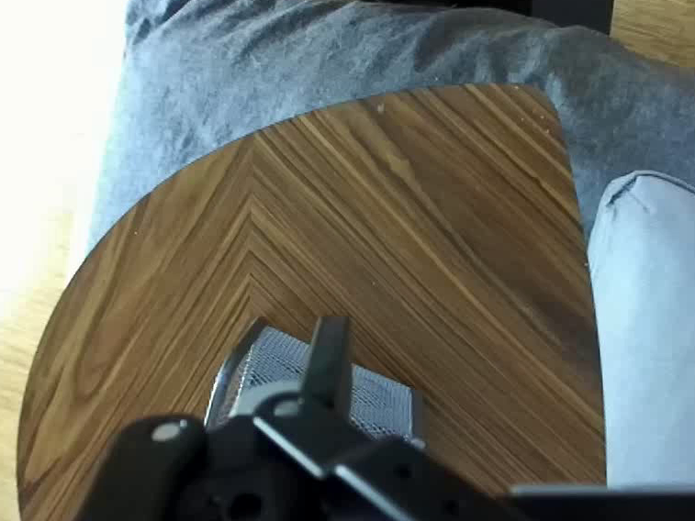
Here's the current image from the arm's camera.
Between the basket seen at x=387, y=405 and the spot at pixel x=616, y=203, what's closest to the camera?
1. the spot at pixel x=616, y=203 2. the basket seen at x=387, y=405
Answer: 2
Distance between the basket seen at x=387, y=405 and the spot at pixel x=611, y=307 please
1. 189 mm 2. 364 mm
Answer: 2
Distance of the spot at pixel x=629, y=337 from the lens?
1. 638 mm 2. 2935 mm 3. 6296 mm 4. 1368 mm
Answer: 1
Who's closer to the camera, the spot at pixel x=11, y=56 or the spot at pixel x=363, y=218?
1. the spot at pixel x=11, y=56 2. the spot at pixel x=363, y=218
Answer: 2
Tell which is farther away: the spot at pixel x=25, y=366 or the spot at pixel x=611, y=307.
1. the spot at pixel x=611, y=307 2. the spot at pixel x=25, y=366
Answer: 2
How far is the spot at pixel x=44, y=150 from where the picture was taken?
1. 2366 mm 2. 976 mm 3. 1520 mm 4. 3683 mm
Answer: 3
